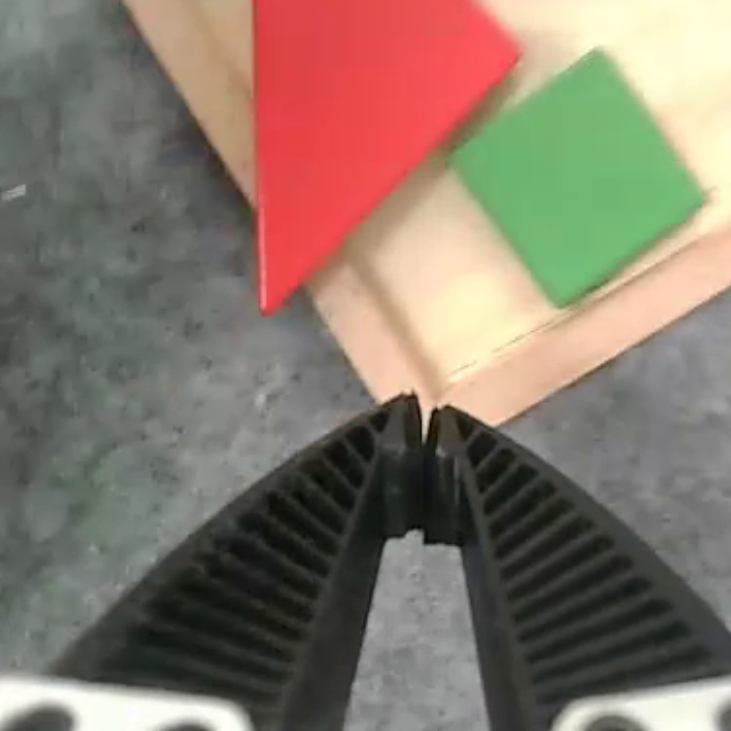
After rotating the image a quarter turn to the left, would the red triangle sit below or above the green square?
below
Which edge of the photo, right or left, is the green square nearer to?
right
Turn the image a quarter turn anticlockwise: which of the green square or the red triangle is then nearer the right-hand edge?
the green square
